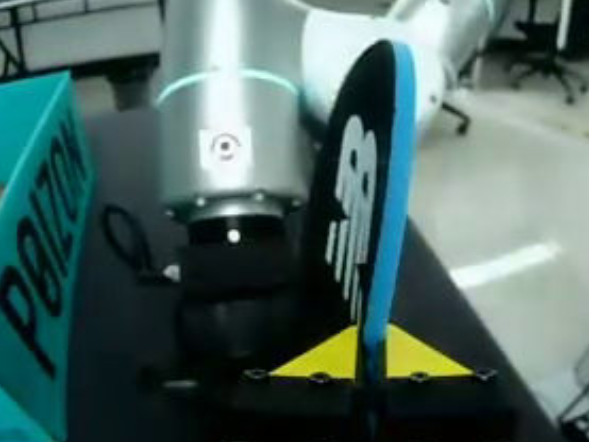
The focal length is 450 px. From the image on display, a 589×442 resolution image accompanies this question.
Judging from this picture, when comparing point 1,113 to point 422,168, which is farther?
point 422,168

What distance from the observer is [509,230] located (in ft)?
5.309

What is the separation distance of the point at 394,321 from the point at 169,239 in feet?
0.873

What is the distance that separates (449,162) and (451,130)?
334 millimetres

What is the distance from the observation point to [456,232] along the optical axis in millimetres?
1623

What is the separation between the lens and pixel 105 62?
2759mm

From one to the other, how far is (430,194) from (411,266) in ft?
4.637

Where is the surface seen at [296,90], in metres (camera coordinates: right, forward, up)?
(0.000, 0.287, 0.085)

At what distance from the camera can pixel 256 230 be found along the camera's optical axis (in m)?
0.265

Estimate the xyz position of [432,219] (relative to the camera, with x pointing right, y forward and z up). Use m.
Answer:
(0.532, 1.684, -0.002)

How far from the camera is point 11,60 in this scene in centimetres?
248.3

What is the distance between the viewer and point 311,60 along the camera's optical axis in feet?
0.951

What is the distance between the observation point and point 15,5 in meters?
1.964

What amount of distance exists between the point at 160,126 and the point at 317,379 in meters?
0.231

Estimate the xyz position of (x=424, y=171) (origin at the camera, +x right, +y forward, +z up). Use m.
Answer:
(0.581, 1.950, 0.220)

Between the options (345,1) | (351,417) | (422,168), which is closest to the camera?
(351,417)

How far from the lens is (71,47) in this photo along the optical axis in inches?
104.02

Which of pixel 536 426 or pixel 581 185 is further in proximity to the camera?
pixel 581 185

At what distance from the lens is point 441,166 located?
197.3 centimetres

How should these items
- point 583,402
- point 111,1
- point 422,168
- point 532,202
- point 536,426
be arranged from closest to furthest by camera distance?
point 536,426
point 583,402
point 532,202
point 422,168
point 111,1

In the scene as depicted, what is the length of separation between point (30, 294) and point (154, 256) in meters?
0.174

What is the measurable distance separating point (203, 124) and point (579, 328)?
4.700 feet

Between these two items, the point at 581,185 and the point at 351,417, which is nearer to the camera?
the point at 351,417
